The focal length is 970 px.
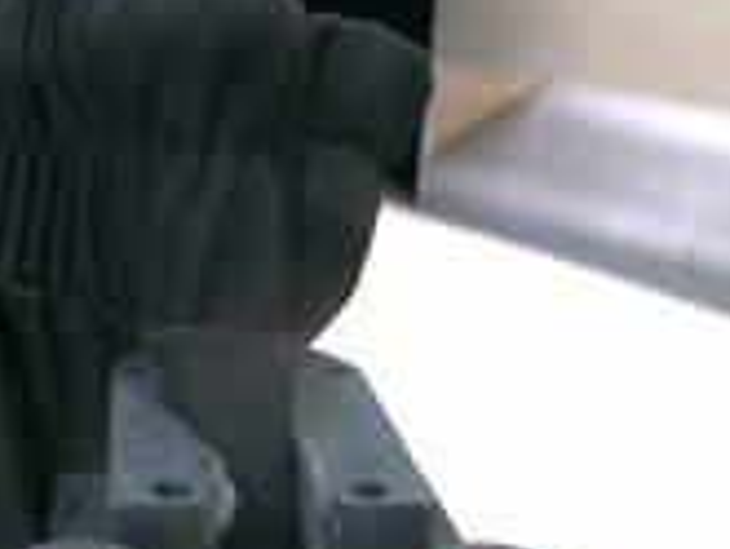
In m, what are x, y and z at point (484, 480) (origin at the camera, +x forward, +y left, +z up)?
(0.429, -0.050, -0.089)

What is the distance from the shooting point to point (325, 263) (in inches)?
4.76

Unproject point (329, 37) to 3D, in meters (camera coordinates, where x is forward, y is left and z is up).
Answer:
(0.115, 0.005, 0.027)

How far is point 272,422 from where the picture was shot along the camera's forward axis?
0.306 feet

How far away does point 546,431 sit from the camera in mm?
453

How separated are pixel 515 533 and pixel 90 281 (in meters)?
0.314

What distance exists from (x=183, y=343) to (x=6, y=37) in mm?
62

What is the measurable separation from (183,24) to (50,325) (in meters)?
0.049

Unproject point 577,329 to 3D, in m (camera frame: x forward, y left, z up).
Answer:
(0.516, -0.102, -0.029)

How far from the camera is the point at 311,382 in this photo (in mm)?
106

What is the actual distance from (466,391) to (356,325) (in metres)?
0.078

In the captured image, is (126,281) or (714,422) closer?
(126,281)

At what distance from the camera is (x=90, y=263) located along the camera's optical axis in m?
0.121

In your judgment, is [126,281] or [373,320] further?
[373,320]

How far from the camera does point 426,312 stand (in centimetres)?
53.7

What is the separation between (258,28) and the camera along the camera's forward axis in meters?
0.101

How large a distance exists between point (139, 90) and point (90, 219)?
0.076ft

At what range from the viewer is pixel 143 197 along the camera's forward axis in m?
0.109

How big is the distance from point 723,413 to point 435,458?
4.93 inches

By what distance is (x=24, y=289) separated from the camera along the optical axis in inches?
5.03
